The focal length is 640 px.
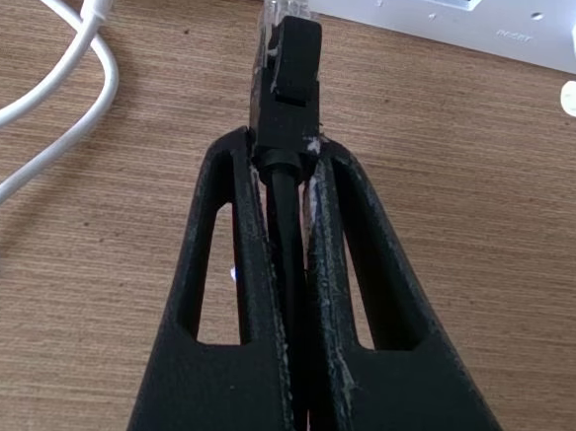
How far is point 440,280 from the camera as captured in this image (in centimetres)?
14.4

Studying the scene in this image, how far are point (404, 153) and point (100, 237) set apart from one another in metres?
0.071

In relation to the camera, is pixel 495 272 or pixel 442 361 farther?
pixel 495 272

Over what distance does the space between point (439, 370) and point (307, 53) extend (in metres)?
0.061

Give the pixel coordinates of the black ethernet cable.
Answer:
(284, 84)

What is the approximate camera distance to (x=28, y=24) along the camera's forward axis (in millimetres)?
135

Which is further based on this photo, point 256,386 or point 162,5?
point 162,5

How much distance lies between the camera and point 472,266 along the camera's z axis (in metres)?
0.147

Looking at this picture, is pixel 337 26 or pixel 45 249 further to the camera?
pixel 337 26

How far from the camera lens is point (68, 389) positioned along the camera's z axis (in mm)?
118

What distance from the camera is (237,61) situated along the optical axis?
146 mm

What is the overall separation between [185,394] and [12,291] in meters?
0.063

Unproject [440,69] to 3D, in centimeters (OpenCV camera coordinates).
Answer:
(3.7, -3.6, 15.9)

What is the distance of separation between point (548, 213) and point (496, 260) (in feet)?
0.063

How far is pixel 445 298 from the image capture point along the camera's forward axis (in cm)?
14.3

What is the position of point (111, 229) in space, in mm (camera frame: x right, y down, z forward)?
(-36, 3, 129)

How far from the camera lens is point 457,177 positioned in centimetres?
15.2

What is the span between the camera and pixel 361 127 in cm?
14.9
